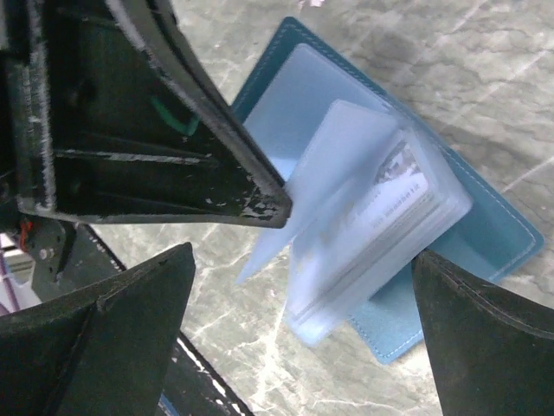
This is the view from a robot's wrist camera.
Operator: distance camera the spot at [47, 163]
Report lengths in m. Tell me briefly.
Robot: The spot at [47, 163] sits about 0.118 meters away.
Operator: For this image, determine the depth of the spot at [434, 344]. Report lengths in m. Tell me briefly.
Robot: Somewhere near 0.115 meters.
Operator: Tell me the distance between the camera and the spot at [495, 219]. Report lengths in m. Tell me briefly.
Robot: 0.162 meters or so.
Operator: Does the spot at [406, 256] lie farther from the camera than the spot at [68, 48]? Write 1 for yes and 0 for no.
Robot: 1
Operator: Find the distance between the spot at [246, 367] and the camera. Report lengths in m. Tell me briefly.
Robot: Estimated at 0.270 meters.
